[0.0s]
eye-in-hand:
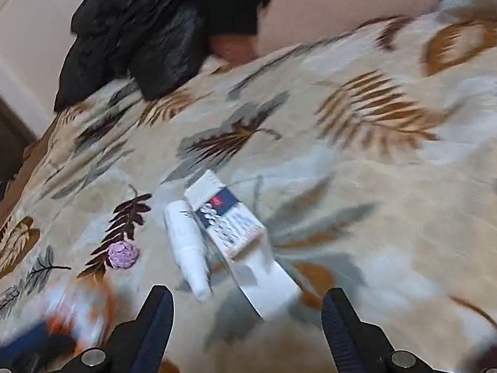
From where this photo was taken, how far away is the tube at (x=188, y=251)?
268 millimeters
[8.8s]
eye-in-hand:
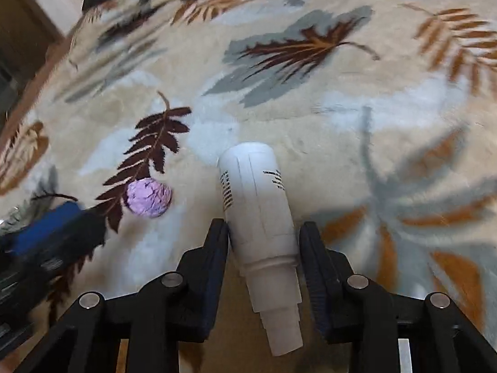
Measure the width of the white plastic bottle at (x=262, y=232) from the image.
26 millimeters
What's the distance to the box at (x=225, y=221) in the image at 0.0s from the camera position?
248 millimeters
